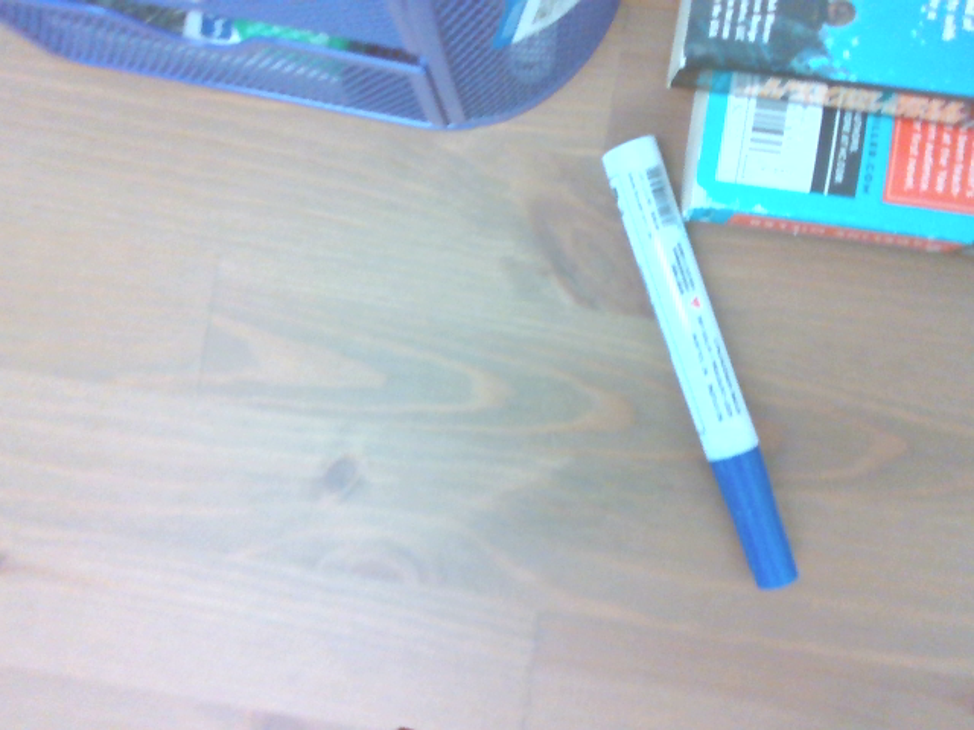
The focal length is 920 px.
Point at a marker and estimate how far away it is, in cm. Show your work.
Location: (700, 358)
Edge pixels: (626, 141), (778, 587)
Span in pixels = sqrt((778 - 626)**2 + (587 - 141)**2) = 471 px
Actual span ~ 13.9 cm
Depth = focal length * actual span / span in pixels = 920 * 13.9 / 471 = 27.2 cm
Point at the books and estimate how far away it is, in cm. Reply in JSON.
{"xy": [830, 137], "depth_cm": 25.8}
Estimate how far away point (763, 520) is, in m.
0.272
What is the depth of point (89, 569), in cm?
29.7
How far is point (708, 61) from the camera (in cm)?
23.6
